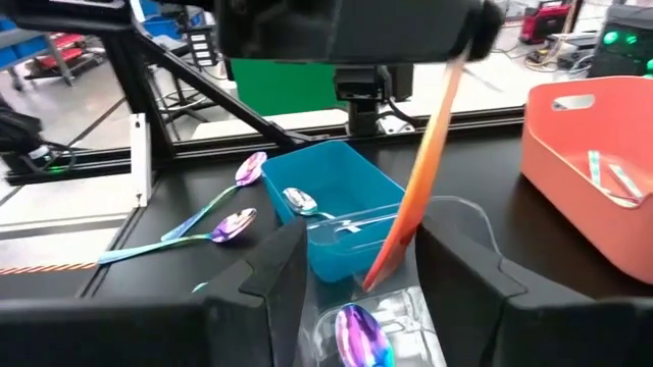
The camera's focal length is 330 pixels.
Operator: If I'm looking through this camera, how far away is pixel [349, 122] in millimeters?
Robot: 594 millimetres
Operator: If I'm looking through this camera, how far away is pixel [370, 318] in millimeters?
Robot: 288 millimetres
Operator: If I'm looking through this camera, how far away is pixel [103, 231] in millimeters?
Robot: 454 millimetres
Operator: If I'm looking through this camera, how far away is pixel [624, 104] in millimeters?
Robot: 452 millimetres
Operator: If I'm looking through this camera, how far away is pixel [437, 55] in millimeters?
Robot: 67 millimetres
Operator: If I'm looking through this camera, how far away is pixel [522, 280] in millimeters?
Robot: 65 millimetres
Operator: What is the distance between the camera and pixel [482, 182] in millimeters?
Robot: 482 millimetres
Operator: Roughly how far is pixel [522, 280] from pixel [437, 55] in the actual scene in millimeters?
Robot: 48 millimetres
